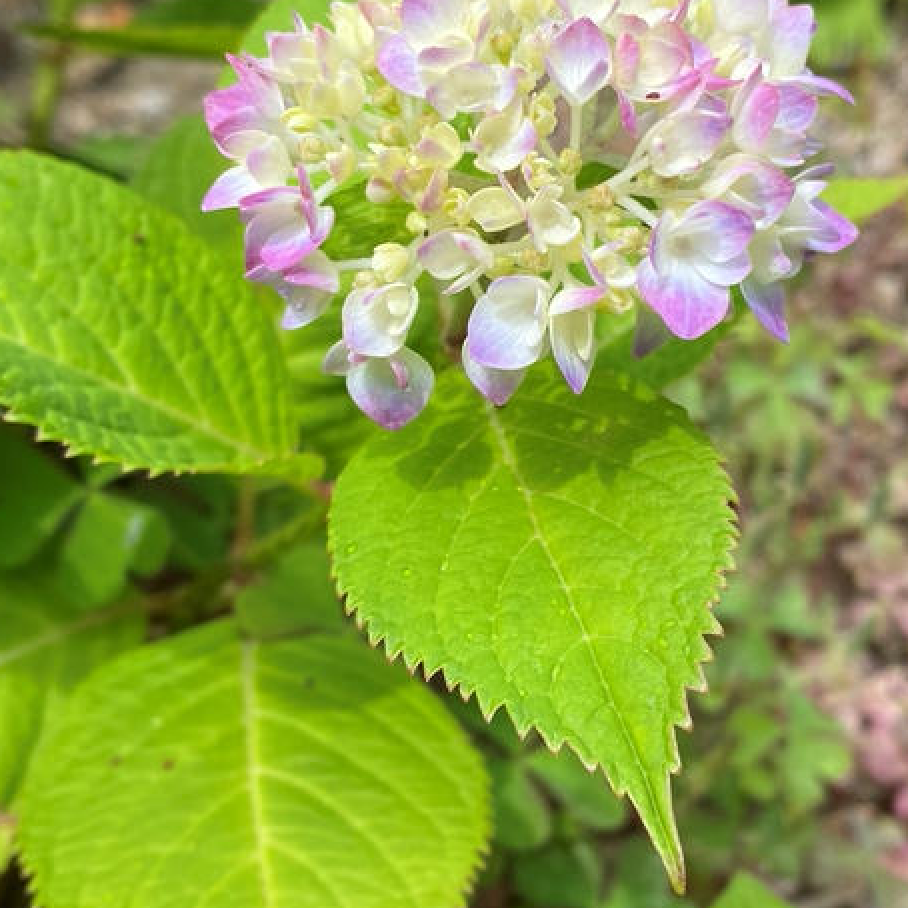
Distance from camera: which is greater, the green serrated leaf at column 547, row 567 or the plant stem at column 59, row 47? Answer: the plant stem
